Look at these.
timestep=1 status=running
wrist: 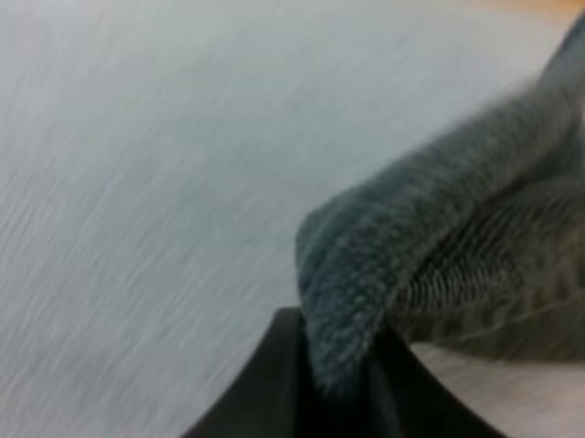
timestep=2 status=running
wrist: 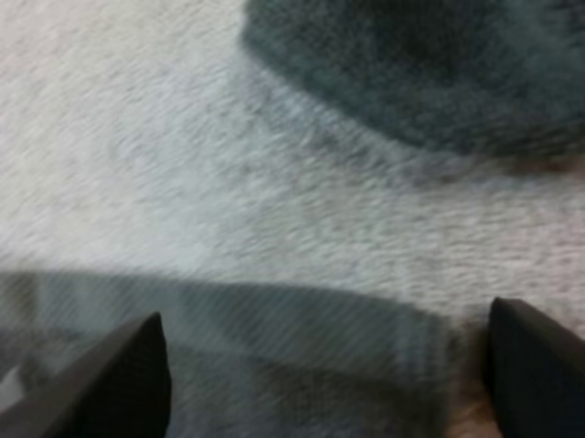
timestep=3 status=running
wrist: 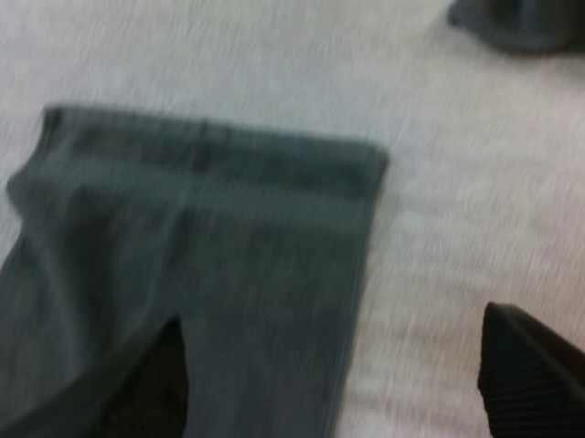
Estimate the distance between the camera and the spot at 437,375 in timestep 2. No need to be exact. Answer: 127 millimetres.
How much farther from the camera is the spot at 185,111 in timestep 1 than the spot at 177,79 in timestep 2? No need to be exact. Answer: 271 millimetres.
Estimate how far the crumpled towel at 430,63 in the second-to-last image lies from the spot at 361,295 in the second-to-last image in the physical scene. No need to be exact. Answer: 55 millimetres.
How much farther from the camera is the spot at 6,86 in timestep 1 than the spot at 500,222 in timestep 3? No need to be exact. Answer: 69 millimetres.
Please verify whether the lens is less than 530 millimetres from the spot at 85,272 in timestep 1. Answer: Yes.
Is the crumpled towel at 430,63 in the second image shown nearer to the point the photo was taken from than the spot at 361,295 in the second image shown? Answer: Yes.
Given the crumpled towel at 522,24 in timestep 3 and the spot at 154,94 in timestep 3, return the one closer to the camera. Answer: The crumpled towel at 522,24 in timestep 3.
